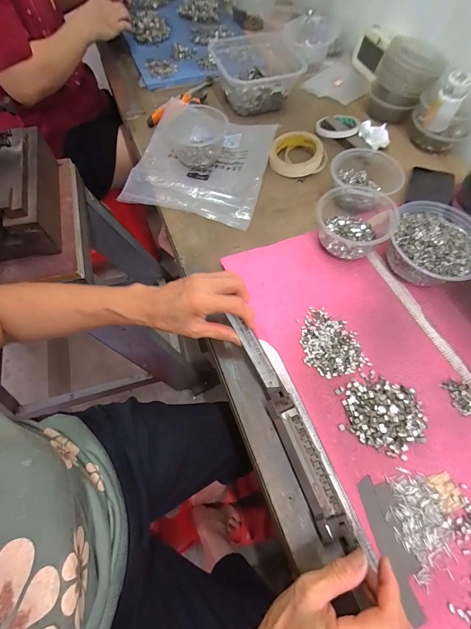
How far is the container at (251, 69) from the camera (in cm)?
64.6
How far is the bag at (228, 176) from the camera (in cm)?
54.7
